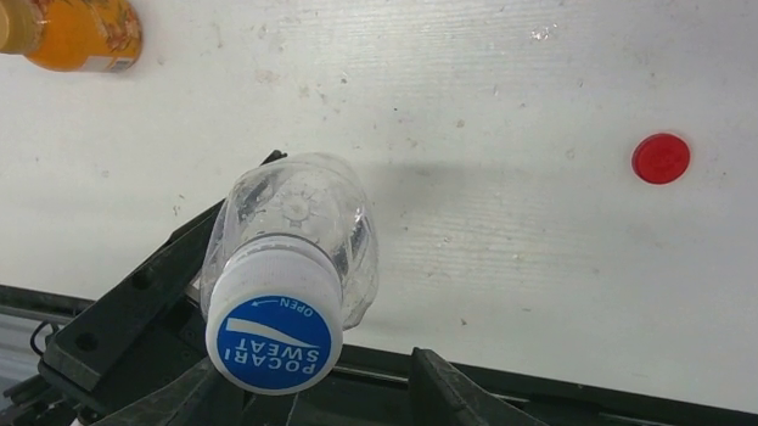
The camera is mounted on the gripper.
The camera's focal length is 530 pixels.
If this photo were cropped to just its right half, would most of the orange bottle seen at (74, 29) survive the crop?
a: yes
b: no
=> b
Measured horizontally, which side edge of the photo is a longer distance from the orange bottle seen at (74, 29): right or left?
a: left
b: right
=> b
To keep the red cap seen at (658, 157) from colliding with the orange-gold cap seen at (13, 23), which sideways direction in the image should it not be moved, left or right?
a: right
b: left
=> b
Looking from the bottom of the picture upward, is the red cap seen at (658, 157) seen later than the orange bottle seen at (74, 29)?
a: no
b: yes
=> a
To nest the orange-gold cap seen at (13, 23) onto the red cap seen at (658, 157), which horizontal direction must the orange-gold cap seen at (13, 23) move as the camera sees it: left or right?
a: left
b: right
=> b
